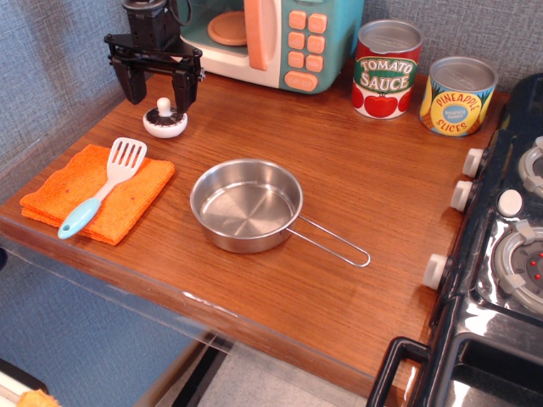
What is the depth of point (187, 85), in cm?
49.7
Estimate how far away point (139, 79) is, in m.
0.537
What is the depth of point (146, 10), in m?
0.451
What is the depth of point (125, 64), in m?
0.508
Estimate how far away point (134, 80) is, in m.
0.529
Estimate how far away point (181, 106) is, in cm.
51.8
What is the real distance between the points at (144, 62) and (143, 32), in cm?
3.8
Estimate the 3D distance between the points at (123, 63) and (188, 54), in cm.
7.2
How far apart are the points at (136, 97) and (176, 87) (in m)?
0.061
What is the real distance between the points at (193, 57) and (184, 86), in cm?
3.0
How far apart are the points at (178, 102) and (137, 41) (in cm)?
6.9
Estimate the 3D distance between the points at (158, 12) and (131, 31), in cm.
3.3
